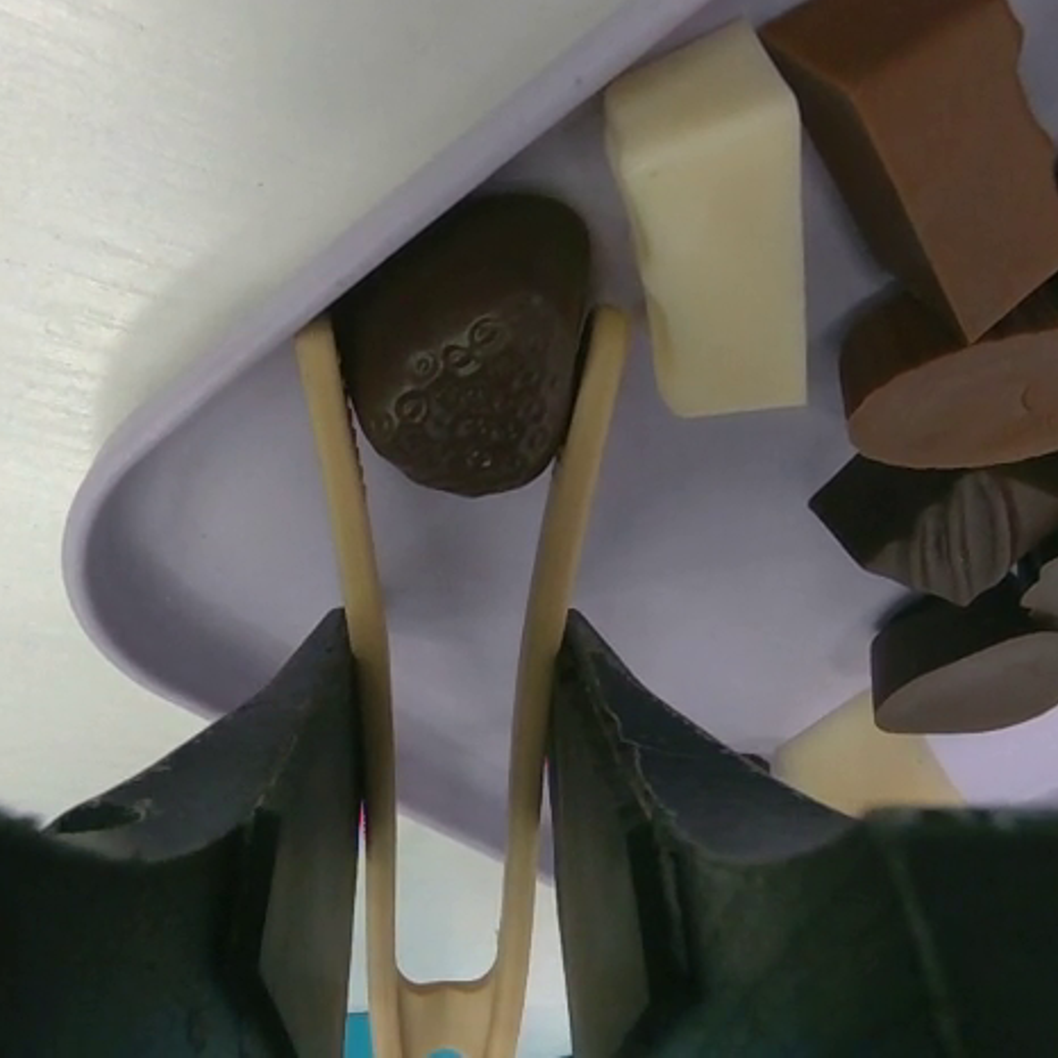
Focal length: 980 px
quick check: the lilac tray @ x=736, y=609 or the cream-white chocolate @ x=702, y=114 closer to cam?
the cream-white chocolate

